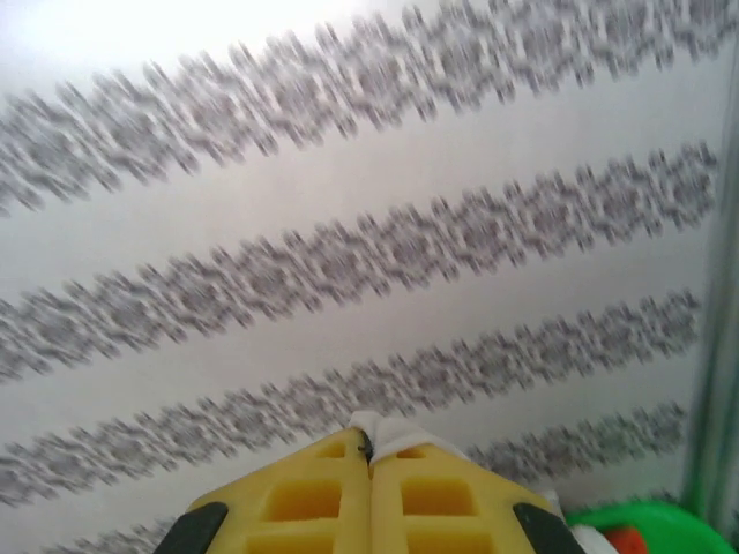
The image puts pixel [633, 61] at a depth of 333 mm.
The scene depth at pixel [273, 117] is 324 mm.
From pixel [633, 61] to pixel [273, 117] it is 269 mm.
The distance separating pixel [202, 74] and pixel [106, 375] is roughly 265 mm.
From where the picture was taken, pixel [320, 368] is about 413 mm away.
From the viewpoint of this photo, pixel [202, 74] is 309 mm away.
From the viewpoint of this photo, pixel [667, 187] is 374 mm away.
